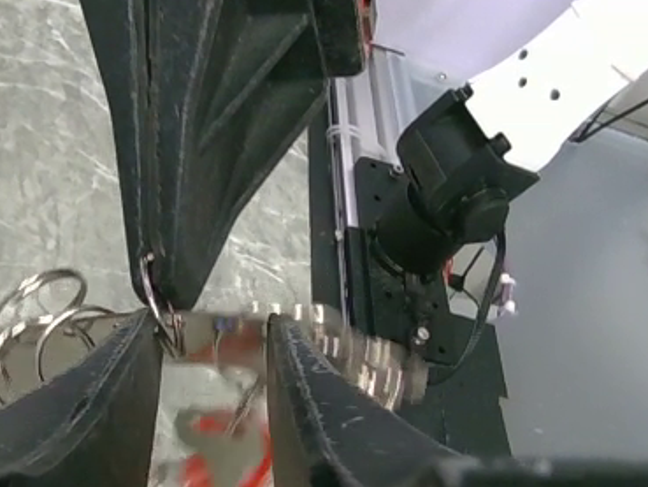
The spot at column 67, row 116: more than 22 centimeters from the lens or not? Yes
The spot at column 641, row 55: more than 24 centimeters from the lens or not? Yes
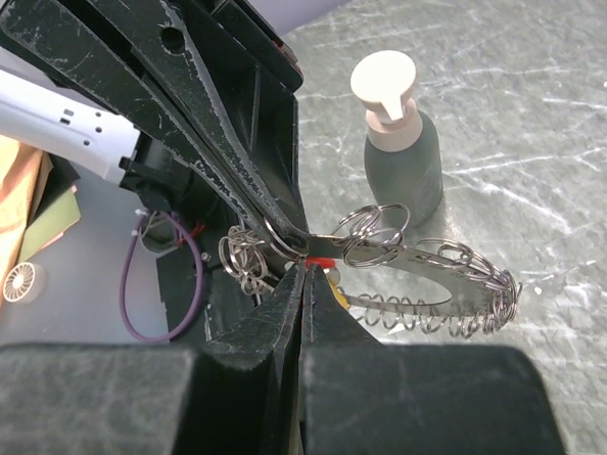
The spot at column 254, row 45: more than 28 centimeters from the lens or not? No
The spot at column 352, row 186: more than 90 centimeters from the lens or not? No
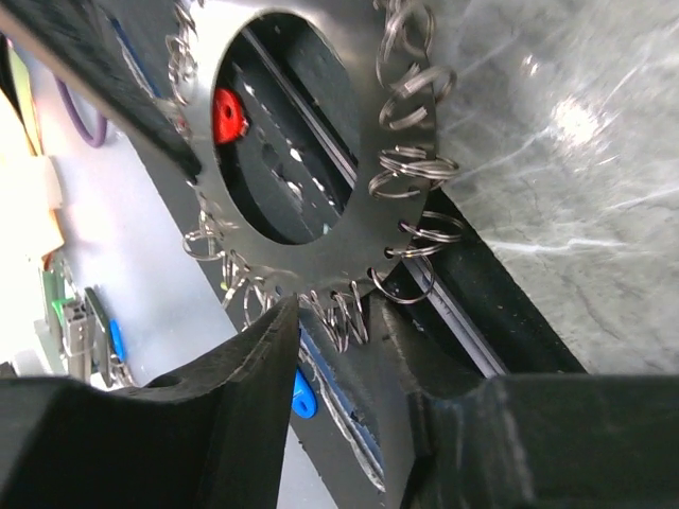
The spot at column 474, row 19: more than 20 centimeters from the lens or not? No
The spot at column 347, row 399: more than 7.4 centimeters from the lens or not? Yes
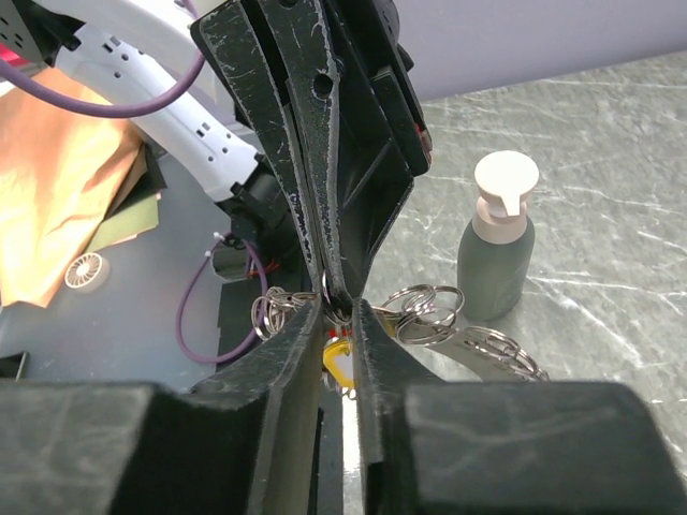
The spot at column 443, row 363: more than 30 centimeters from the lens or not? Yes
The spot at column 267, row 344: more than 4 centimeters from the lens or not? Yes
